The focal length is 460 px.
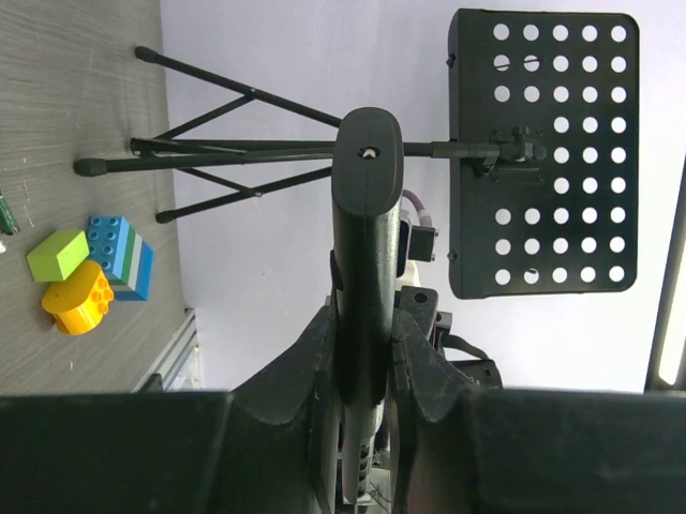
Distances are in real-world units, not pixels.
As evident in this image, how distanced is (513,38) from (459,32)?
78 millimetres

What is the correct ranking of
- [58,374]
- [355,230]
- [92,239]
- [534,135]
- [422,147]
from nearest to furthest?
[355,230], [58,374], [92,239], [422,147], [534,135]

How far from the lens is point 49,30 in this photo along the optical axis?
425 mm

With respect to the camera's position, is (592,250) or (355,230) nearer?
(355,230)

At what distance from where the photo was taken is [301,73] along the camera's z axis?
0.766m

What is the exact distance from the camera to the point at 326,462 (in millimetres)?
89

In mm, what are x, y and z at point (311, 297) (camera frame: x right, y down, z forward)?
(-58, 75, 871)

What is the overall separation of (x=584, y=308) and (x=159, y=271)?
790mm

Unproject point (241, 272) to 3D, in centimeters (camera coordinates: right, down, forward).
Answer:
(-18.1, 2.8, 84.6)

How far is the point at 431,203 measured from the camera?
0.838m

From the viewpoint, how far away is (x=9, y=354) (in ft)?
1.213

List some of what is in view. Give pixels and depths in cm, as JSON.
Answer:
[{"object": "remote", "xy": [366, 205], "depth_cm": 8.7}]

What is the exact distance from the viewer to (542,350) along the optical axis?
0.924 metres

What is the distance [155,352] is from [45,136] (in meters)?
0.359

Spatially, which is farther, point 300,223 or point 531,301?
point 531,301

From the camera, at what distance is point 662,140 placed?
0.816m

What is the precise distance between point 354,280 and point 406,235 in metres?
0.208

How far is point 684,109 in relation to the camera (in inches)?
31.61
